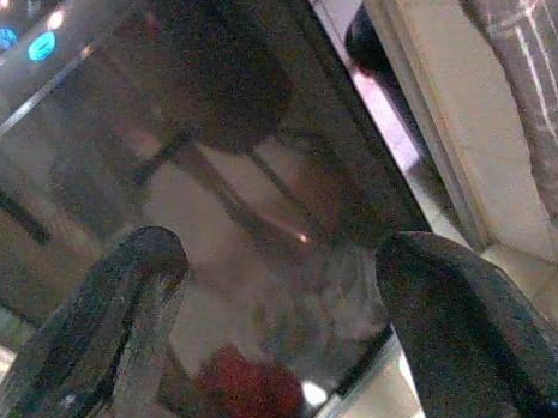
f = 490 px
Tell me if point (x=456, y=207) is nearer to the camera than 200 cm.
Yes.
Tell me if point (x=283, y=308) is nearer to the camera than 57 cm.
No.
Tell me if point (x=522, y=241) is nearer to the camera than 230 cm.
Yes.
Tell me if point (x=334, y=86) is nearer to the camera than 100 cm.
Yes.
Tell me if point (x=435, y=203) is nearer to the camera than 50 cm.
No.
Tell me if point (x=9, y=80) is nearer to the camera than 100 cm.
Yes.
